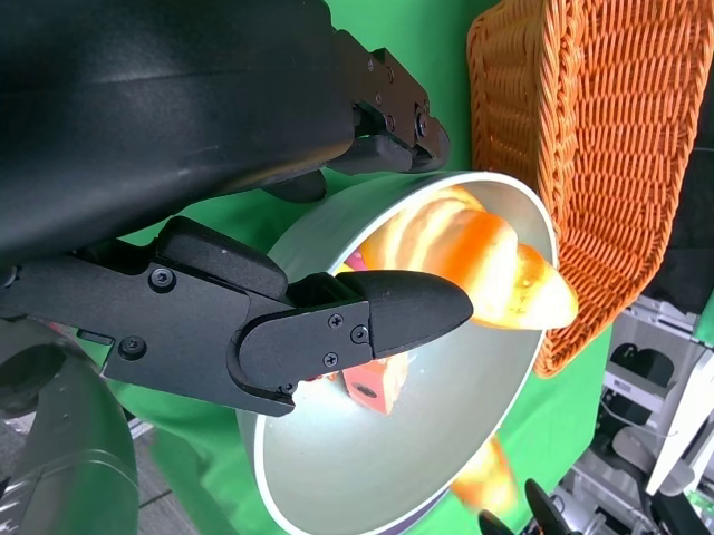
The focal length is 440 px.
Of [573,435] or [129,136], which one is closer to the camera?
[129,136]

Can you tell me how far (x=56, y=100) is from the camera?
0.06m

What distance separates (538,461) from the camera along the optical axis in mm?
648

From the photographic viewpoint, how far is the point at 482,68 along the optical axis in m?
0.27

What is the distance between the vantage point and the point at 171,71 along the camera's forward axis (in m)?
0.07

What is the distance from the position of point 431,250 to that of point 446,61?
0.14 m

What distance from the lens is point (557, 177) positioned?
0.796 feet

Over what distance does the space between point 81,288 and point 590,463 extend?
3.71m

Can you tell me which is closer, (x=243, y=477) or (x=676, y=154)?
(x=243, y=477)

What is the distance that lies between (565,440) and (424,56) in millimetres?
656

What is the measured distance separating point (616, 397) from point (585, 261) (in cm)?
119.3

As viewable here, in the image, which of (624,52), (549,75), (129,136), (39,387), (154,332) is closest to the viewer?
(129,136)

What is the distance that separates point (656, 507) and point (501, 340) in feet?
6.64

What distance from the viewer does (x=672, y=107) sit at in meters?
0.33

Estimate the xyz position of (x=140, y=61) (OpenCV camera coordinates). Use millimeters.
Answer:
(-33, -30, 63)

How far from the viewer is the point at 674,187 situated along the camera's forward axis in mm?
358

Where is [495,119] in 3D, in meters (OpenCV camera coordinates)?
(0.084, -0.096, 0.281)

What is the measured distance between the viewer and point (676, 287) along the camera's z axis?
92.0cm

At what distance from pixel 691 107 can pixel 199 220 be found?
1.167 ft

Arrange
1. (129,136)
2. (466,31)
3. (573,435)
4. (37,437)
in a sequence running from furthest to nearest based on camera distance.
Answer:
(573,435) → (37,437) → (466,31) → (129,136)

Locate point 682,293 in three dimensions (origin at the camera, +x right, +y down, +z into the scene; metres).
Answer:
(0.674, 0.052, 0.918)

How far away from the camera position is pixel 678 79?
31.7cm
